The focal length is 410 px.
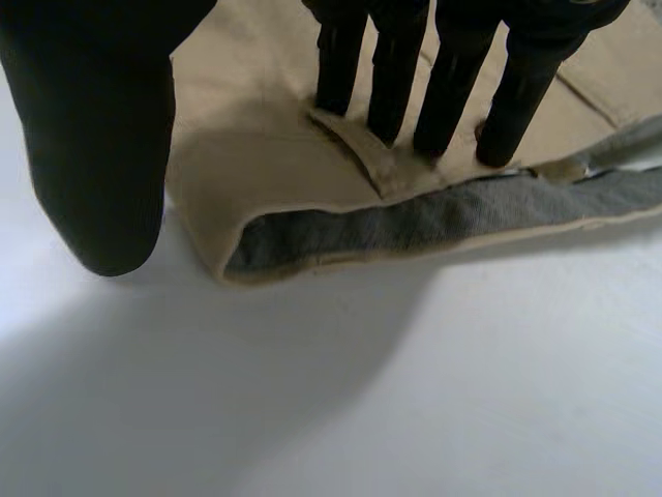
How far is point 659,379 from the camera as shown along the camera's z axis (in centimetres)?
16.0
